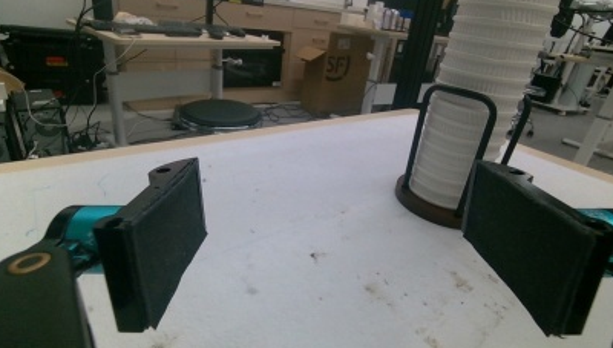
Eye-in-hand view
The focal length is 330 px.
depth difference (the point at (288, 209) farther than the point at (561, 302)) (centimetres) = 25.5
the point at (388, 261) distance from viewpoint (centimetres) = 27.1
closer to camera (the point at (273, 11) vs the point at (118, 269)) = point at (118, 269)
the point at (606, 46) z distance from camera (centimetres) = 127.2
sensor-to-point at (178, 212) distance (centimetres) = 8.2
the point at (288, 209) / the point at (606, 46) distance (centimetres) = 159.0
